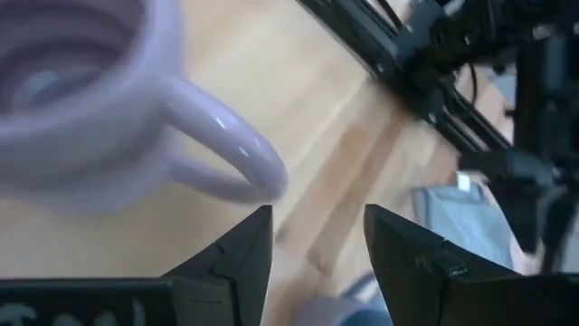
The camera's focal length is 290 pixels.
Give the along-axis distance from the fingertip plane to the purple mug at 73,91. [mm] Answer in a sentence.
In the gripper's forward direction, the gap from the tips to the purple mug at 73,91 measures 68 millimeters.
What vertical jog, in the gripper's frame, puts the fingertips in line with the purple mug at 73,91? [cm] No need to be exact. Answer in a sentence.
For the arm to point straight at the purple mug at 73,91, its up/down shift in gripper coordinates is 4 centimeters up.
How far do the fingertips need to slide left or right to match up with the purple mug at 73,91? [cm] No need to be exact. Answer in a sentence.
The left/right gap between the gripper fingers and the purple mug at 73,91 measures 13 centimeters left.
